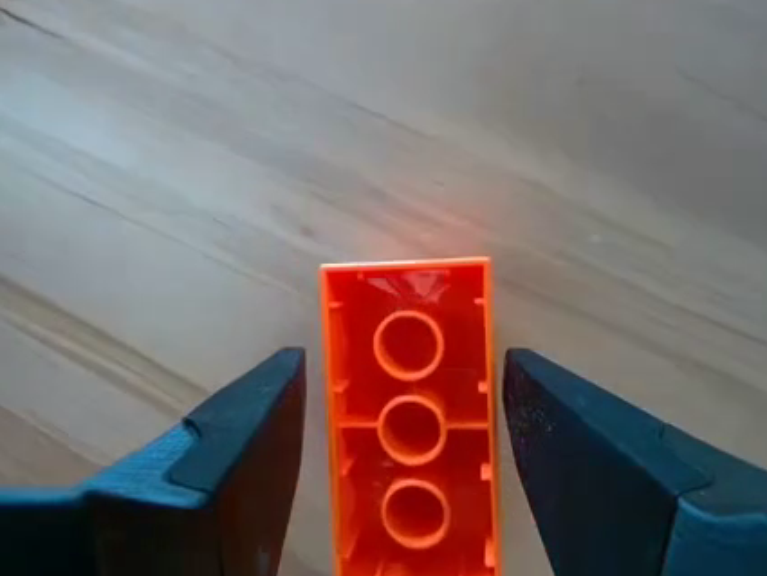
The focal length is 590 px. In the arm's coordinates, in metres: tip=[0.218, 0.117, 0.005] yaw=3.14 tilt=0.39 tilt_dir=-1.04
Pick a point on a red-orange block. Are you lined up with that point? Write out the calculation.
Red-orange block: at (408, 425)
Where the gripper would land: (417, 375)
Offset right in the image ≈ -0.003 m
Offset up in the image ≈ -0.010 m
Image right, in the arm's axes = (cos(yaw), sin(yaw)) = (cos(3.14), sin(3.14)) = (-1.000, 0.002)
Image up, in the arm's axes = (-sin(yaw), cos(yaw)) = (-0.002, -1.000)
Move = offset right × image right + offset up × image up = -0.003 × (-1.000, 0.002) + (-0.010) × (-0.002, -1.000) = (0.003, 0.010) m
Goal = tip + move = (0.218, 0.117) + (0.003, 0.010) = (0.221, 0.127) m
Length of the move = √(0.003² + 0.010²) = 0.010 m
Lined up (within 0.02 m)? 0.010 < 0.02, so yes
